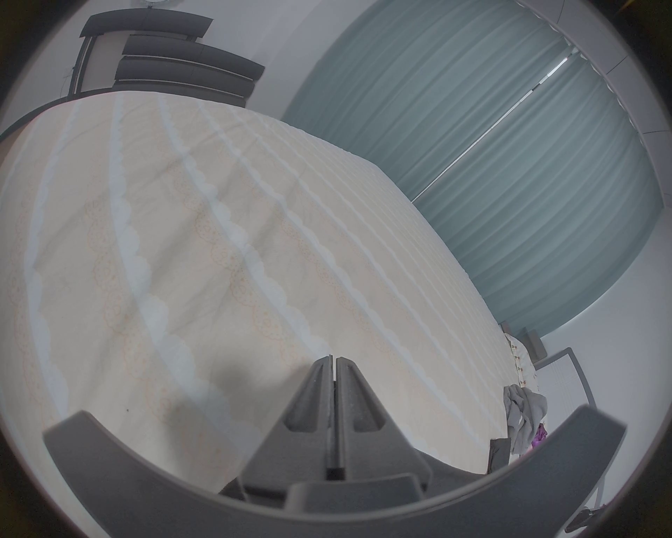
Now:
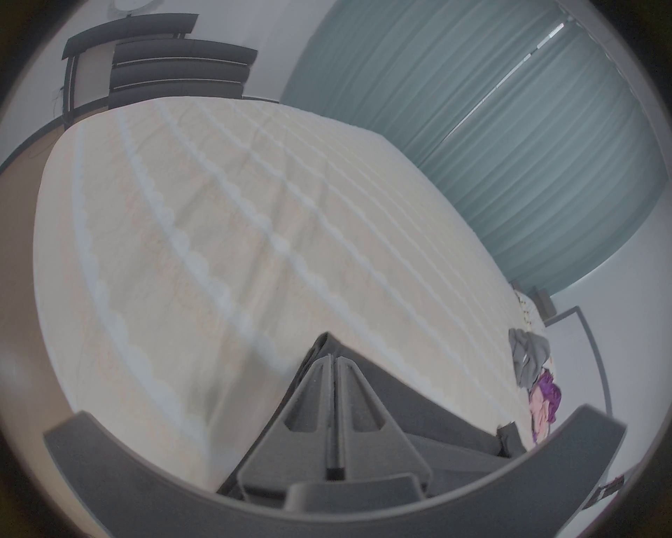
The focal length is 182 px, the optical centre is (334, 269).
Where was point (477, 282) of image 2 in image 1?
[474, 336]
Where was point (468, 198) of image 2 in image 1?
[462, 235]
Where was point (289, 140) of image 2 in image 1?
[253, 149]
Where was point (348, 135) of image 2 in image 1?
[338, 158]
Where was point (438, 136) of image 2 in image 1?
[434, 170]
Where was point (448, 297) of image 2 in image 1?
[444, 373]
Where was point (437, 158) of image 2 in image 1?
[431, 194]
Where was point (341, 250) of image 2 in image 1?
[276, 325]
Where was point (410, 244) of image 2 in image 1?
[399, 301]
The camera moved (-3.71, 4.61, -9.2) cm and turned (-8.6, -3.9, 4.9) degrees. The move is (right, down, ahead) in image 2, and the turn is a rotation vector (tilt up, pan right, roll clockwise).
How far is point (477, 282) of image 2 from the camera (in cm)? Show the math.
Same point in image 1: (474, 336)
Lens distortion: too large to triangulate
Depth ≈ 47.4 cm
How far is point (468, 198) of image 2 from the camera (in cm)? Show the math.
Same point in image 1: (462, 235)
Lens distortion: too large to triangulate
Depth ≈ 116.4 cm
